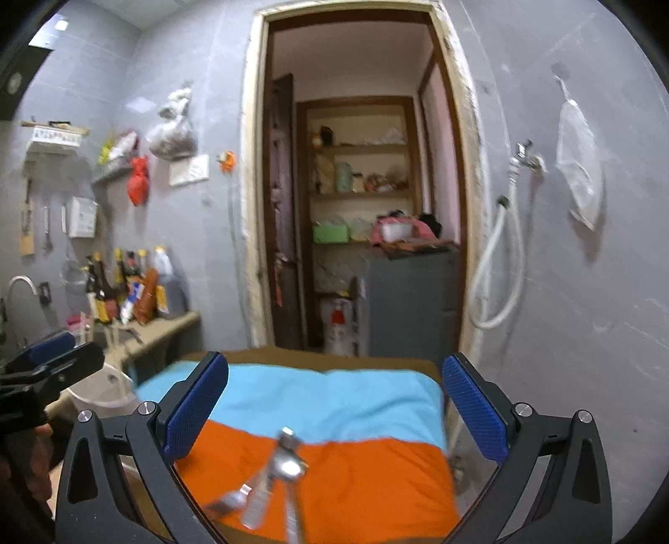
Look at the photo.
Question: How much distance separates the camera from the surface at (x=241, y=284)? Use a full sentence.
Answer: The surface at (x=241, y=284) is at a depth of 0.799 m.

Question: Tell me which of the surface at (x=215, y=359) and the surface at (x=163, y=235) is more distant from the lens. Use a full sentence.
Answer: Checking the surface at (x=215, y=359) against the surface at (x=163, y=235), the farther from the camera turns out to be the surface at (x=163, y=235).

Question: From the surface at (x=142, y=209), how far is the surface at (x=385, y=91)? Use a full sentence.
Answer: The surface at (x=142, y=209) and the surface at (x=385, y=91) are 1.944 m apart.

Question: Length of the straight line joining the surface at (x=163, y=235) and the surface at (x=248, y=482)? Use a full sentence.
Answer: A straight line from the surface at (x=163, y=235) to the surface at (x=248, y=482) would be 0.877 m long.

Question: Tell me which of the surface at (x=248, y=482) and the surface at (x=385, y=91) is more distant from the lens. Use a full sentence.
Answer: Ranking the surface at (x=248, y=482) and the surface at (x=385, y=91) by depth, the farther comes out as the surface at (x=385, y=91).

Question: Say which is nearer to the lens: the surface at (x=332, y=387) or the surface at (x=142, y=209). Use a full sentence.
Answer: The surface at (x=332, y=387) and the surface at (x=142, y=209) differ in depth, and the closer of them is the surface at (x=332, y=387).

